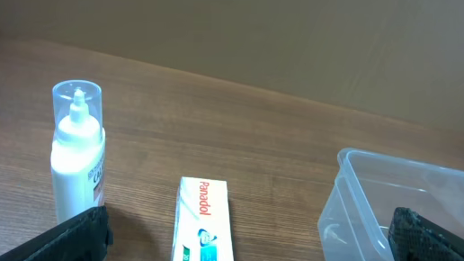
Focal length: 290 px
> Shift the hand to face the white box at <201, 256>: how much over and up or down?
Centering the claw on the white box at <201, 256> means moving it 0.040 meters left and 0.133 meters down.
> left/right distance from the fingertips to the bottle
The side-to-side move that centers the gripper on the bottle is 0.118 meters left.
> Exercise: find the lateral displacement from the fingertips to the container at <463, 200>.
Laterally, the container at <463, 200> lies away from the gripper tips by 0.242 meters right.
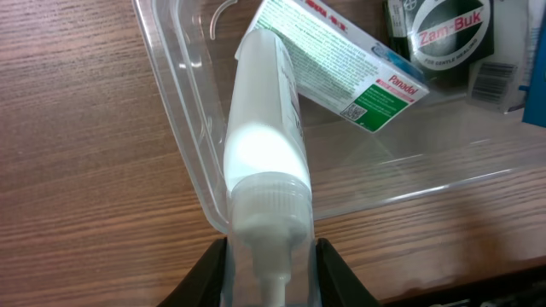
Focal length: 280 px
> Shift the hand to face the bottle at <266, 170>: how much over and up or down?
Centering the claw on the bottle at <266, 170> means moving it 0.001 meters left and 0.032 meters up.
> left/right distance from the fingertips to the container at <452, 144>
The side-to-side move that centers the gripper on the container at <452, 144> is 0.175 meters right.
